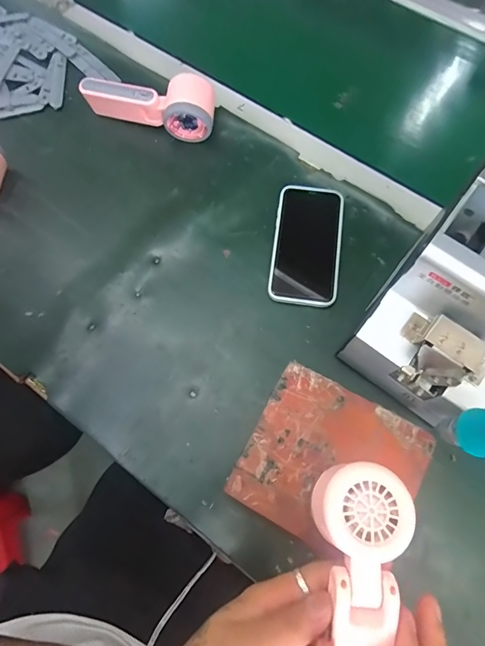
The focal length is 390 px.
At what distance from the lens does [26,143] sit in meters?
0.489

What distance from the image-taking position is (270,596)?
26.1 centimetres

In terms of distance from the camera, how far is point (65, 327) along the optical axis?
417 millimetres

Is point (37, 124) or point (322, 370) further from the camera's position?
point (37, 124)

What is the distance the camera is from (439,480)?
14.52 inches

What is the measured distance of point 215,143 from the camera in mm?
489

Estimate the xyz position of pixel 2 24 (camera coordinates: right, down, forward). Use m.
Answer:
(-0.347, -0.431, 0.557)

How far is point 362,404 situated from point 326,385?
0.117ft

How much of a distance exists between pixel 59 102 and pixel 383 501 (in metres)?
0.597

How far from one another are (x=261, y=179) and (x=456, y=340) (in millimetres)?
295

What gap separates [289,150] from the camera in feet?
1.609

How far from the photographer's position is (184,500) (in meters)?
0.360

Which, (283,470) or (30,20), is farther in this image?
(30,20)

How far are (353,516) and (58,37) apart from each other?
685 mm

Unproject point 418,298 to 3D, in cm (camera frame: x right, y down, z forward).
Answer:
(15.2, -2.1, 33.4)

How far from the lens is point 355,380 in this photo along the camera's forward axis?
15.59 inches

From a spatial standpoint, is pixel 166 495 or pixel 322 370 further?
pixel 322 370

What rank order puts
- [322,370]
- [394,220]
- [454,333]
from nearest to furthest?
[454,333]
[322,370]
[394,220]

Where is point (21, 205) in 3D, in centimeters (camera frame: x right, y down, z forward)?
(-26.6, -14.2, 46.6)

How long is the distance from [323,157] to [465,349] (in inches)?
11.93

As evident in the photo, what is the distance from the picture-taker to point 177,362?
0.410 m

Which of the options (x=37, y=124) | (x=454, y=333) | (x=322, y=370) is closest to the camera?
(x=454, y=333)

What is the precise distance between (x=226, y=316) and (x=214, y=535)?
0.214 metres
